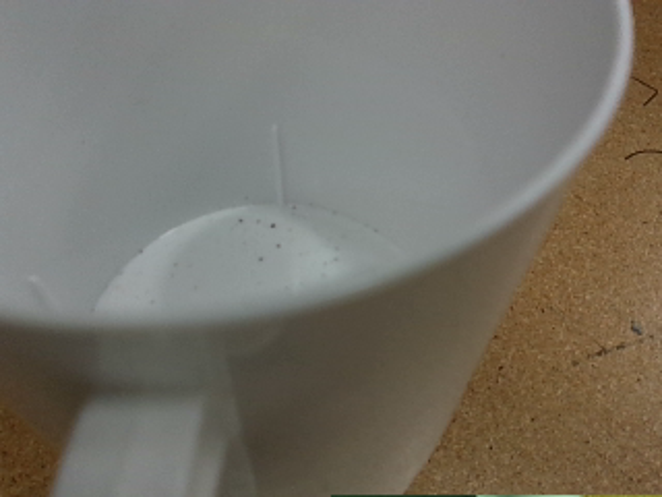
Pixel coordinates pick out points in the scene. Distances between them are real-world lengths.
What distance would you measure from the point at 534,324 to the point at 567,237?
0.06m

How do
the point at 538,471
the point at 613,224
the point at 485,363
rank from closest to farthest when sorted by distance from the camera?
the point at 538,471, the point at 485,363, the point at 613,224

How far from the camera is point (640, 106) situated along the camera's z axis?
377mm

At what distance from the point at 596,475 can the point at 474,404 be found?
54mm

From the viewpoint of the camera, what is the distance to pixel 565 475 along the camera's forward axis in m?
0.26

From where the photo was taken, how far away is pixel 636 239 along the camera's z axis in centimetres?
32.3

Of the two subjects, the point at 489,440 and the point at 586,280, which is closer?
the point at 489,440

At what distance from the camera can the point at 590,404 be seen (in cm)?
27.4

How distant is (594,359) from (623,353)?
0.046 ft

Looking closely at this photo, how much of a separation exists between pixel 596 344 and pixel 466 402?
0.07 meters

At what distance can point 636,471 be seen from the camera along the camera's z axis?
0.26 meters

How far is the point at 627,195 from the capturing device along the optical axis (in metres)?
0.34

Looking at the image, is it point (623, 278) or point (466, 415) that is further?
point (623, 278)

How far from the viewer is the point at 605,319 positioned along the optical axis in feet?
0.98

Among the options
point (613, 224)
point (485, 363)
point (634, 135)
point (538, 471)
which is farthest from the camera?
point (634, 135)

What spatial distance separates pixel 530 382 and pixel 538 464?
0.118 ft

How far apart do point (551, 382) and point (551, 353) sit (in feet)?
0.05

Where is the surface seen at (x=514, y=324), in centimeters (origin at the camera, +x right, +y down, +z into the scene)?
(8.1, 3.6, 29.7)

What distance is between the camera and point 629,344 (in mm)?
290

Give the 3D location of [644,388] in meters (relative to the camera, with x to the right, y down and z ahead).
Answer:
(0.132, 0.061, 0.278)

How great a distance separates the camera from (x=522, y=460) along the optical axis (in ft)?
0.86

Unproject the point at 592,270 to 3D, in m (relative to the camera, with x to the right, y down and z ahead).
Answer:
(0.124, 0.011, 0.313)

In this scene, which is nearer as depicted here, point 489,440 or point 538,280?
point 489,440
